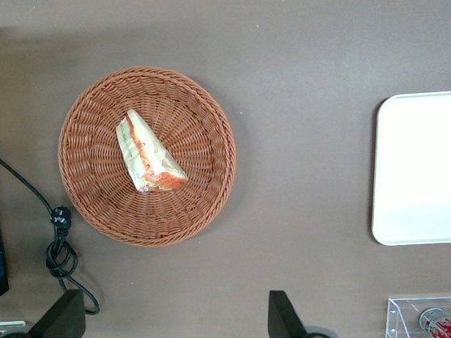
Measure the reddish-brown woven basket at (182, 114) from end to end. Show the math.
Real size ≈ 29.1 cm
Edges: (121, 70), (173, 243)
Size in pixels = √((173 - 121)² + (243 - 70)²) = 181 px
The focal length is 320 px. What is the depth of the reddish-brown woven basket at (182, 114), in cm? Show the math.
Depth = focal length × real size / size in pixels = 320 × 29.1 / 181 = 51.4 cm
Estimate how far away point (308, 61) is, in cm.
51.9
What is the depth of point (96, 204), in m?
0.553
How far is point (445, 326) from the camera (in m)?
0.565
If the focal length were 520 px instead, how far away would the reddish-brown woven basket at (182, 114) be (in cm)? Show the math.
Depth = focal length × real size / size in pixels = 520 × 29.1 / 181 = 83.6 cm
